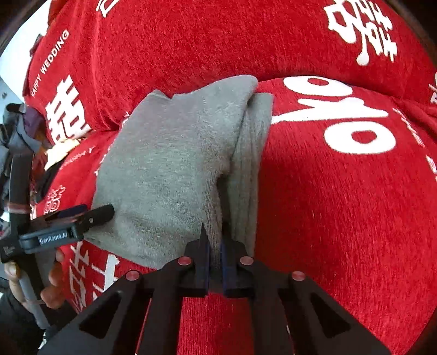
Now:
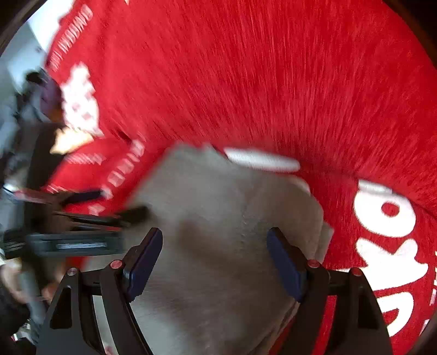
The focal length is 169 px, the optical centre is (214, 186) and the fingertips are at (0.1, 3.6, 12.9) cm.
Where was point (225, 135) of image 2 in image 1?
[186, 76]
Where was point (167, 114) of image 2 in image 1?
[146, 78]
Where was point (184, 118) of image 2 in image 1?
[158, 76]
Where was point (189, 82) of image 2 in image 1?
[159, 50]
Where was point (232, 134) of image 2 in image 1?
[190, 73]
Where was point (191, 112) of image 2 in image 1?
[162, 68]
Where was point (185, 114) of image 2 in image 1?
[158, 73]
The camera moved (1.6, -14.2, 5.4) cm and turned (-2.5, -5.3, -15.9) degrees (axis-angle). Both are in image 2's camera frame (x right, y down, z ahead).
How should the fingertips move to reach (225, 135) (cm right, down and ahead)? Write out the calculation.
Match in image 1: (186, 76)
Lens distortion: too large to triangulate
Depth ≈ 17.2 cm
Right of the camera ≈ 1.2 cm
Down from the camera ≈ -5.4 cm
From the fingertips = (right, down, depth) − fingertips = (1.2, -5.4, 17.2) − (0.1, 3.6, 12.9) = (1.1, -9.0, 4.3) cm
Between the fingers? no
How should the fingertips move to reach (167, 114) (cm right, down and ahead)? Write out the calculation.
Match in image 1: (146, 78)
Lens distortion: too large to triangulate
Depth ≈ 18.8 cm
Right of the camera ≈ -5.8 cm
Down from the camera ≈ -8.9 cm
From the fingertips = (right, down, depth) − fingertips = (-5.8, -8.9, 18.8) − (0.1, 3.6, 12.9) = (-5.9, -12.5, 5.9) cm
Between the fingers? no
